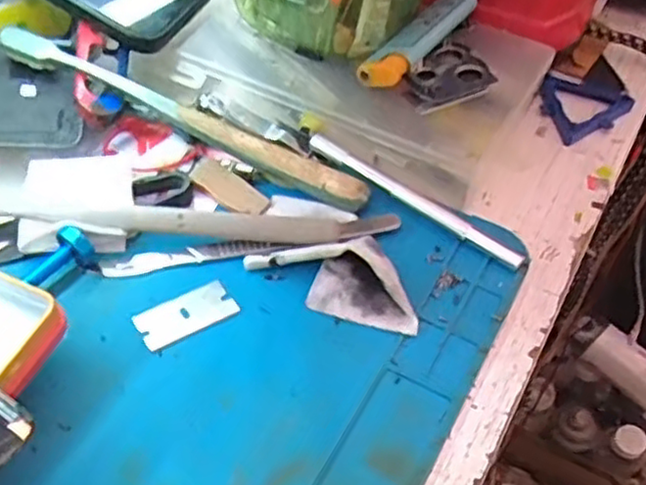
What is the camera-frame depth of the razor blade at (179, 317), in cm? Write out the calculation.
Opposite edges: (141, 339), (232, 297)
Real size across the line of sight: about 4.0 cm
Size in pixels = sqrt((232 - 141)^2 + (339 - 297)^2) = 100 px
Focal length: about 700 px
Distance = focal length * real size / size in pixels = 700 * 4.0 / 100 = 28.0 cm
